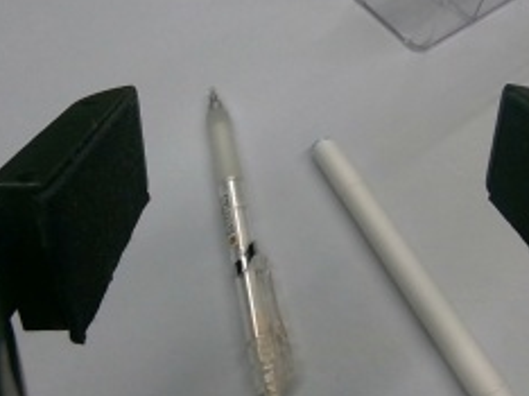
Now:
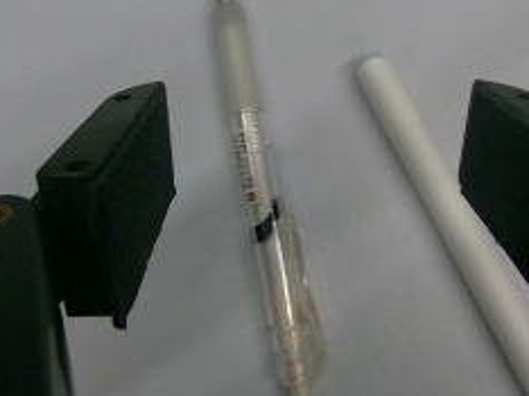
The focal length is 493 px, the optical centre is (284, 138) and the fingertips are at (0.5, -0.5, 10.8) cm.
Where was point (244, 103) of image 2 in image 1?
[228, 173]
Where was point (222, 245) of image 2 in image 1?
[208, 285]
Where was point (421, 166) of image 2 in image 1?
[368, 217]
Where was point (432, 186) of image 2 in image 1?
[380, 234]
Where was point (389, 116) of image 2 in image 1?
[339, 181]
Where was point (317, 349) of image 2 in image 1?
[289, 365]
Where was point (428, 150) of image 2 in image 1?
[371, 205]
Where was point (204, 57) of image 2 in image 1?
[201, 148]
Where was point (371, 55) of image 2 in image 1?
[323, 138]
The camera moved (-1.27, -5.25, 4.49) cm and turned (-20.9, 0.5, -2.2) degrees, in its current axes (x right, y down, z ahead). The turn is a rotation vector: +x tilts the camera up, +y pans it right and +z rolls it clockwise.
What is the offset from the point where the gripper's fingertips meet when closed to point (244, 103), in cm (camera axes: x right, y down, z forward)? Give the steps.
In image 1: (228, 173)
Lens distortion: small
Without the rotation = (228, 173) rotated by (20.9, -0.5, 2.2) degrees = (223, -14)
Disparity in y = -14 - 103 = -117 px
Pixels from centre = -14 - 138 = -152 px
Depth = (focal length × move down - pixels from centre × move ahead) / disparity = (493 × (-5.25) - (-152) × 4.49) / (-117) = (-2588.25 - (-682.48)) / (-117) = -1905.77 / (-117) = 16.3 cm
Right of the camera = (x - centre x) × depth / focal length = (244 - 284) × 16.3 / 493 = -1.3 cm
Down from the camera = (y - centre y) × depth / focal length = (103 - 138) × 16.3 / 493 = -1.2 cm
Offset = (right, down, depth) - fingertips = (-1.3, -1.2, 16.3) - (0.5, -0.5, 10.8) = (-1.8, -0.7, 5.5) cm
Would the fingertips close on that exact spot? no
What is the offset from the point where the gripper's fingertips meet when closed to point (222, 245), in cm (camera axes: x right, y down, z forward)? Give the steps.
In image 1: (208, 285)
Lens distortion: small
Without the rotation = (208, 285) rotated by (20.9, -0.5, 2.2) degrees = (205, 98)
Disparity in y = 98 - 245 = -147 px
Pixels from centre = 98 - 138 = -40 px
Depth = (focal length × move down - pixels from centre × move ahead) / disparity = (493 × (-5.25) - (-40) × 4.49) / (-147) = (-2588.25 - (-179.6)) / (-147) = -2408.65 / (-147) = 16.4 cm
Right of the camera = (x - centre x) × depth / focal length = (222 - 284) × 16.4 / 493 = -2.1 cm
Down from the camera = (y - centre y) × depth / focal length = (245 - 138) × 16.4 / 493 = 3.6 cm
Offset = (right, down, depth) - fingertips = (-2.1, 3.6, 16.4) - (0.5, -0.5, 10.8) = (-2.6, 4.1, 5.6) cm
Would the fingertips close on that exact spot? no
